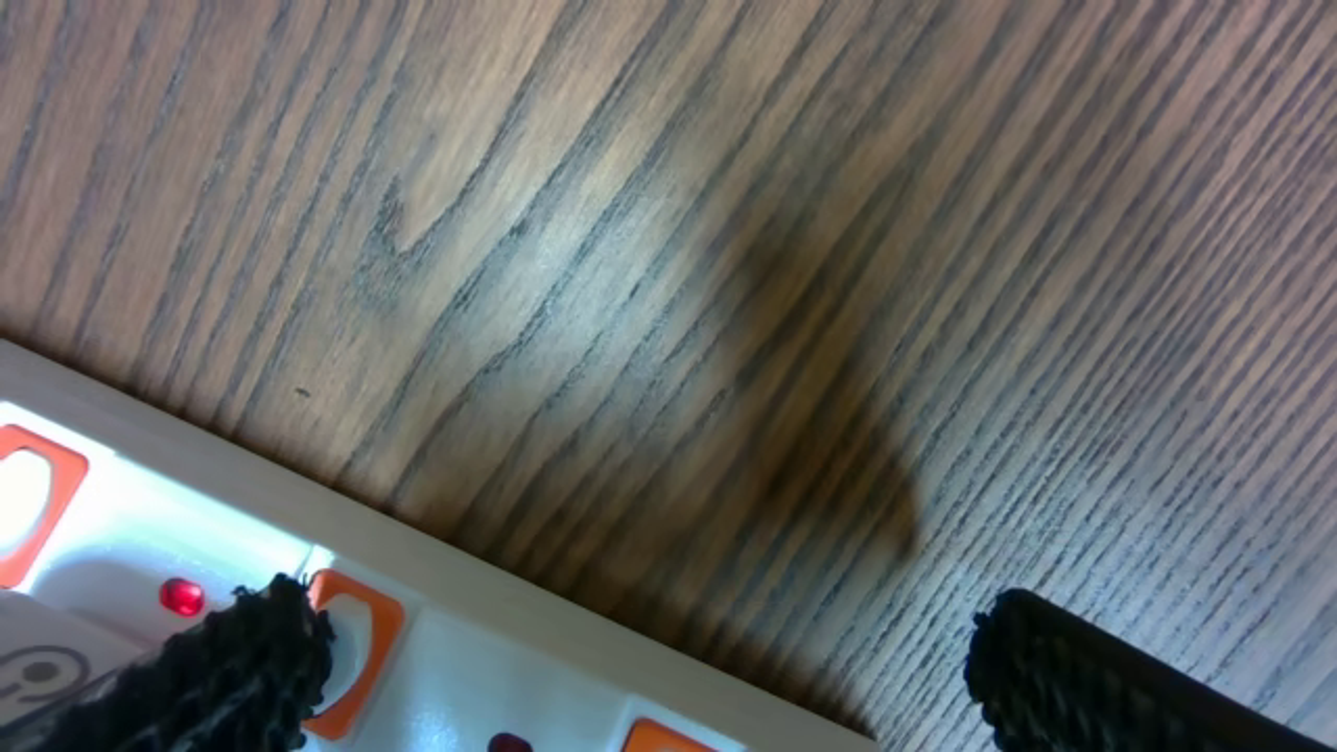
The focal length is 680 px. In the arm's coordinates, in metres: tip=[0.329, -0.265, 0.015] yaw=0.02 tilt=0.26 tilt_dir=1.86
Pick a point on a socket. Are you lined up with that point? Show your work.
Socket: at (481, 629)
Where the gripper would land: (671, 549)
Error right in the image ≈ -0.028 m
Error up in the image ≈ -0.006 m
Image right, in the arm's axes = (cos(yaw), sin(yaw)) = (cos(0.02), sin(0.02)) = (1.000, 0.020)
Image up, in the arm's axes = (-sin(yaw), cos(yaw)) = (-0.020, 1.000)
Move = error right × image right + error up × image up = -0.028 × (1.000, 0.020) + (-0.006) × (-0.020, 1.000) = (-0.028, -0.007) m
Goal = tip + move = (0.329, -0.265) + (-0.028, -0.007) = (0.301, -0.272) m
Length of the move = √((-0.028)² + (-0.007)²) = 0.029 m
Lined up (within 0.02 m)? 0.029 ≥ 0.02, so no
